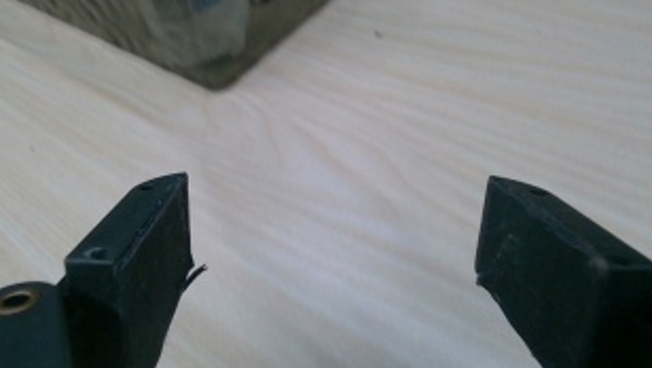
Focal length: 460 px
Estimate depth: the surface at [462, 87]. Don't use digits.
twenty-three centimetres
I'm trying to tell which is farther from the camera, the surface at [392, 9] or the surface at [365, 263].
the surface at [392, 9]
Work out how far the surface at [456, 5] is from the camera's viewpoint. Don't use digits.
twenty-eight centimetres
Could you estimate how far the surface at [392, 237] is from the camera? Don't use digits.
eighteen centimetres
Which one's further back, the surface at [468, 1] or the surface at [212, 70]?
the surface at [468, 1]
